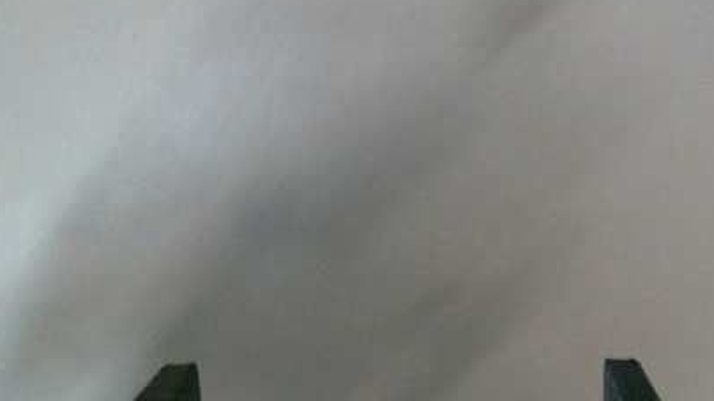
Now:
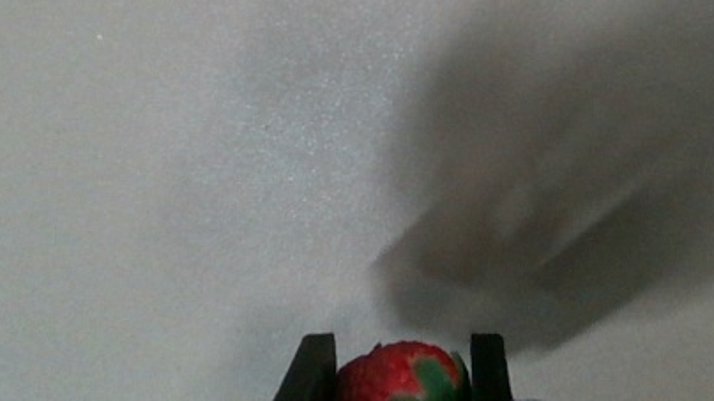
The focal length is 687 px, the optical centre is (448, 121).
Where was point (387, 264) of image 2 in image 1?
out of view
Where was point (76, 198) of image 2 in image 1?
out of view
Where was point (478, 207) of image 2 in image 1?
out of view
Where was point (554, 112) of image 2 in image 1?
[452, 385]
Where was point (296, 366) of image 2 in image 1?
on the gripper
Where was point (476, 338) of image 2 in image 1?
on the gripper
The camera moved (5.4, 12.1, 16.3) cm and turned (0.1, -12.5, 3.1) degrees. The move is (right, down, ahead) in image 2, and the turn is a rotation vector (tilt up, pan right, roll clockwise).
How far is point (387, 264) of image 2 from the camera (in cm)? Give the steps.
Match in image 1: out of view, so can't triangulate
Depth ≈ 16.4 cm
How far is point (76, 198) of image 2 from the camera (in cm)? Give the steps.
Match in image 1: out of view, so can't triangulate
Depth ≈ 17.8 cm
